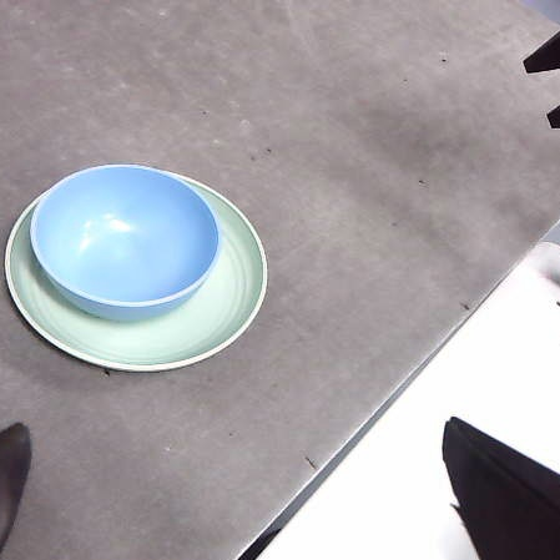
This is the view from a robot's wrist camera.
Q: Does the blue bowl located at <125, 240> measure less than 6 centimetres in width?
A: nope
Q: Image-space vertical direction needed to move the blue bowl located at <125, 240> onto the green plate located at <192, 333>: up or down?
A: down
